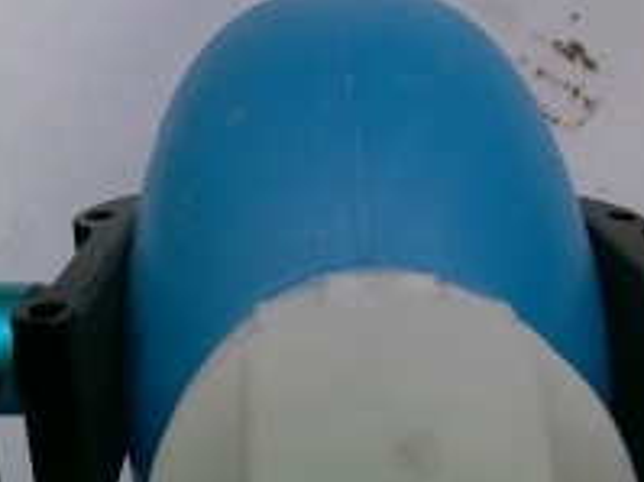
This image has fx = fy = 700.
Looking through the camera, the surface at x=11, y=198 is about 23.4 cm away.
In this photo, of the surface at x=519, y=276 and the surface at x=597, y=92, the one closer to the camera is the surface at x=519, y=276.
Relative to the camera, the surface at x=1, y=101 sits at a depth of 23.3 cm.
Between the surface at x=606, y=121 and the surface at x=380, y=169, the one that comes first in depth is the surface at x=380, y=169.
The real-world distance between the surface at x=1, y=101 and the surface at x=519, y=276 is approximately 20.7 cm.
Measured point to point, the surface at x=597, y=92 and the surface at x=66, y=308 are 20.5 cm apart.
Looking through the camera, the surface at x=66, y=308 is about 7.6 cm away.
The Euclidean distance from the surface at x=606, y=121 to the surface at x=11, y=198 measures 20.1 cm.
